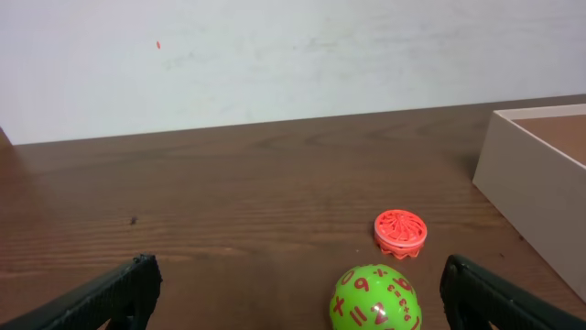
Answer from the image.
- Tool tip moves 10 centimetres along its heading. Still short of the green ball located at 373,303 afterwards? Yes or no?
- No.
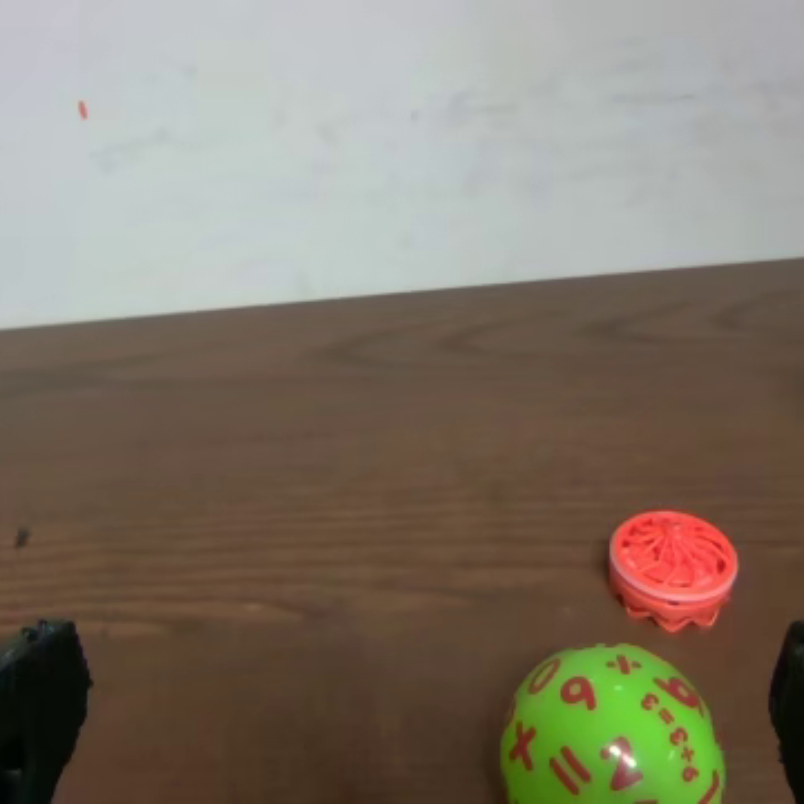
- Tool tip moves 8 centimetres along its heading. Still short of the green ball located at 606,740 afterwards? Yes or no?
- No.
